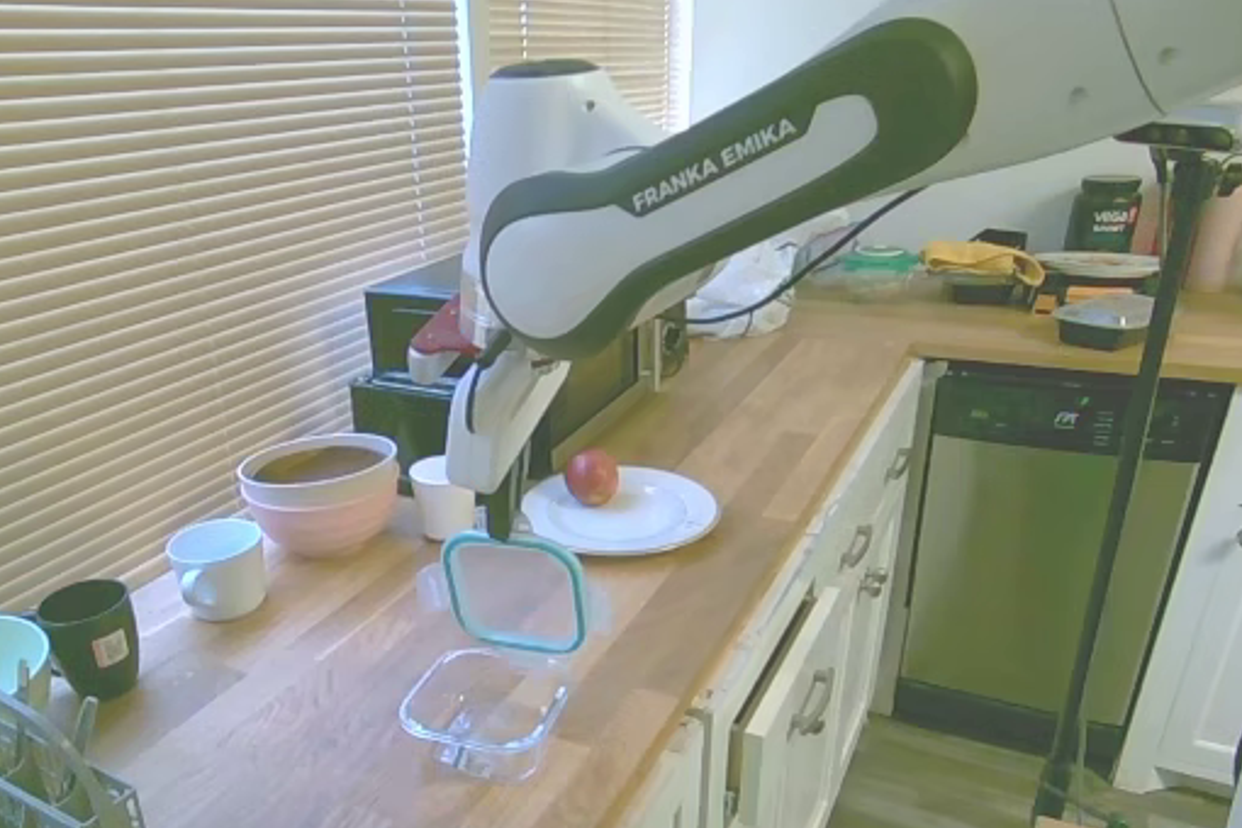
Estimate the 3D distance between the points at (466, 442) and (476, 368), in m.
0.050
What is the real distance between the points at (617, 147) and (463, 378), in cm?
16.8
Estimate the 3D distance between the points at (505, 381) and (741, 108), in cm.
24.4
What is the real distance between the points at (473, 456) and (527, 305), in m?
0.150
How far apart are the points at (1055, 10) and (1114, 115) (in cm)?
5.3
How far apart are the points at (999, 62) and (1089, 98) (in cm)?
4.0
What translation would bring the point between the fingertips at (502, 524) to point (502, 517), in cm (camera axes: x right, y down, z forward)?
0.0, -0.6, -1.8
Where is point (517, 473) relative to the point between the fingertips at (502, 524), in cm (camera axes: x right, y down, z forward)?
1.1, -3.9, -4.5
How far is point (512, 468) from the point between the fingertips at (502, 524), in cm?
7.3
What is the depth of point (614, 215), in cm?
46.6
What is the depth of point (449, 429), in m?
0.630
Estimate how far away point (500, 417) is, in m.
0.622
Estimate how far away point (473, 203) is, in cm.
60.6
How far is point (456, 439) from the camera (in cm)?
63.1
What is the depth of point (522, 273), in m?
0.496
